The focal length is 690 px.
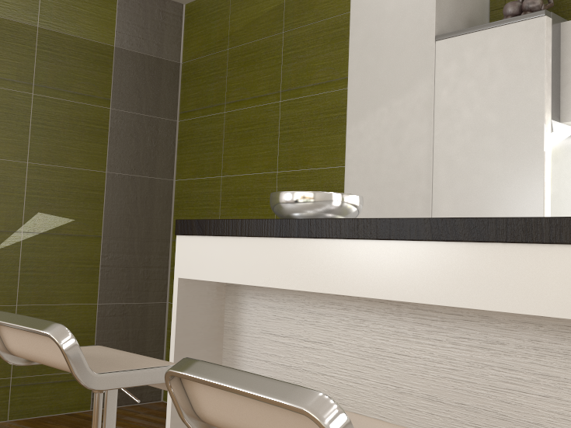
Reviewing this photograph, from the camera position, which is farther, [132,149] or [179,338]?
[132,149]

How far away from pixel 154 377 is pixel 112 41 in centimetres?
321

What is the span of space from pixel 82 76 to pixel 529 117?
271cm

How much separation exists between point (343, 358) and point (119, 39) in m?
3.15

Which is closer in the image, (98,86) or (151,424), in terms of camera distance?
(151,424)

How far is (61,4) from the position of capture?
4.17m

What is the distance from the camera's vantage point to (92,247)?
4307mm

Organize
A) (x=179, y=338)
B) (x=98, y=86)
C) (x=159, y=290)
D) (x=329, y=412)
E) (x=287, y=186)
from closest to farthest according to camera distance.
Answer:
(x=329, y=412) < (x=179, y=338) < (x=287, y=186) < (x=98, y=86) < (x=159, y=290)

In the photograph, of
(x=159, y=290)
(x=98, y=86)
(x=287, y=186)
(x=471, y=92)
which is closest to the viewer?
(x=471, y=92)

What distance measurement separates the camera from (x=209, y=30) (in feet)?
15.0

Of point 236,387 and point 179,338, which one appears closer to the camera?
point 236,387

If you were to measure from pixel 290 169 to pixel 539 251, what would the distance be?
2571mm

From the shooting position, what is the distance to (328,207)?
2.17 m

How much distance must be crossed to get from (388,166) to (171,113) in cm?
191

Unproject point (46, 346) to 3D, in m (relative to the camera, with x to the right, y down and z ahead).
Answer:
(-0.57, 0.32, 1.64)

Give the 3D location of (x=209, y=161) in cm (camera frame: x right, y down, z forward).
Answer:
(-50, -34, 446)

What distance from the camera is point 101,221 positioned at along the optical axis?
4.35m

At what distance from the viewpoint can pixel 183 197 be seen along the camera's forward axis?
183 inches

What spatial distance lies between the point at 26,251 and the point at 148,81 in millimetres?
1393

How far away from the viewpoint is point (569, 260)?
1.35m

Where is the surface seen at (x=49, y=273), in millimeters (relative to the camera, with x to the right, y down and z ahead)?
(-1422, 360, 4109)

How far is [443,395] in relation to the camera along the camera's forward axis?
1.77 meters

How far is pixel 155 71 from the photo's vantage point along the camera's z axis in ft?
15.2
